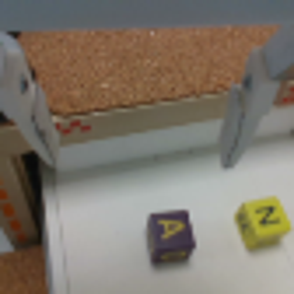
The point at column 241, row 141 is 0.096 metres above the table.
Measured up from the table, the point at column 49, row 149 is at 0.074 metres.
